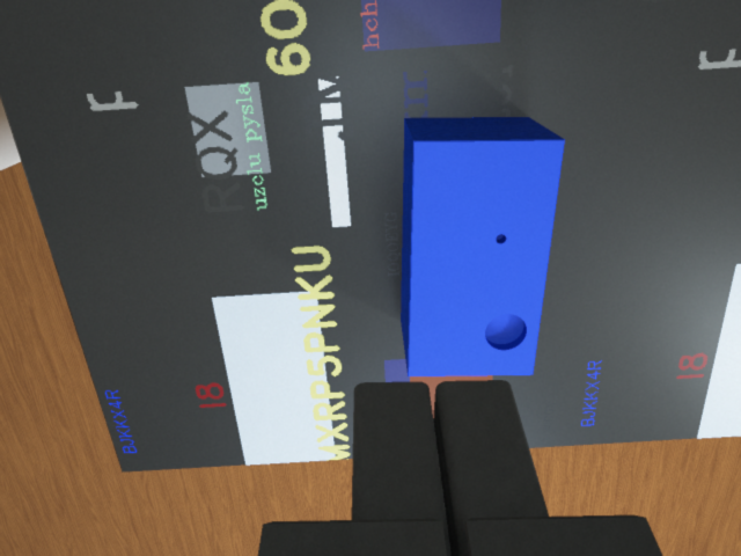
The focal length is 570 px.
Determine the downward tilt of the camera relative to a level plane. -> 65°.
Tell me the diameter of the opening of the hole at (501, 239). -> 5 millimeters.
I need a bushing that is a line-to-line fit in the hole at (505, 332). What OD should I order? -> 21 millimeters.
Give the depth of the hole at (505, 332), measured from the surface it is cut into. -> 6 millimeters.
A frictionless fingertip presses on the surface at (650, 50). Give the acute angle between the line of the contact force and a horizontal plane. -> 90°.
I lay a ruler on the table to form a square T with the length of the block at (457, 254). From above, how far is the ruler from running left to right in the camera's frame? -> 1°.
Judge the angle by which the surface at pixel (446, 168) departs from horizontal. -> 0°.
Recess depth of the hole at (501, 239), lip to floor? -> 6 millimeters.
